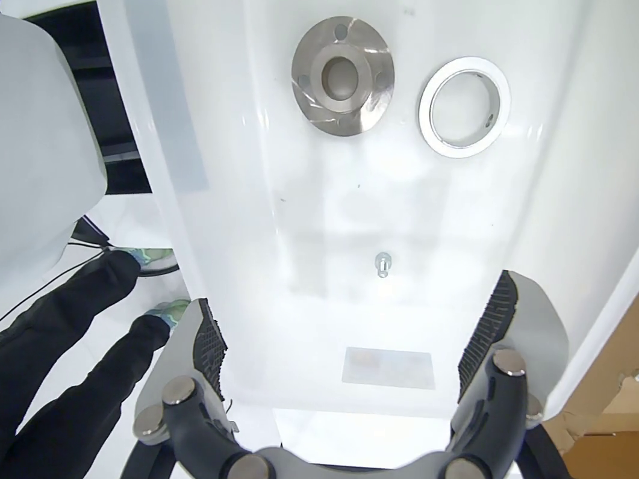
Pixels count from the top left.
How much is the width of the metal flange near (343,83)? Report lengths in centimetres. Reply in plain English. The breadth of the metal flange near (343,83) is about 5.4 centimetres.
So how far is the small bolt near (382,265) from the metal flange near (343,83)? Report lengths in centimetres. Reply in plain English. The straight-line distance between the small bolt near (382,265) and the metal flange near (343,83) is 11.5 centimetres.
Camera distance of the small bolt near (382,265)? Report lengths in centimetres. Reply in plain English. The camera is separated from the small bolt near (382,265) by 21.4 centimetres.
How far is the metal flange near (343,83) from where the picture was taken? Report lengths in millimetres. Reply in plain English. The camera sees the metal flange near (343,83) at a depth of 144 millimetres.
